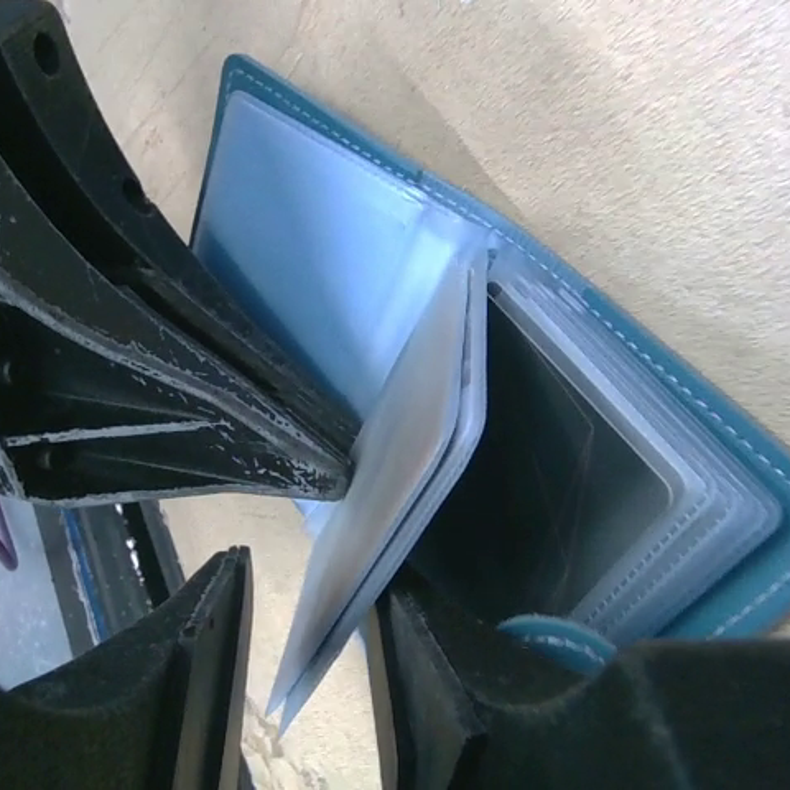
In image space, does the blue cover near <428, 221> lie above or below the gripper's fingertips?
Above.
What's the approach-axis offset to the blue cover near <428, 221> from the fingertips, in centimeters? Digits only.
5.0
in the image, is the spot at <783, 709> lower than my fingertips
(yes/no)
Yes.
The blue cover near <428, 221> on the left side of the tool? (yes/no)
No.
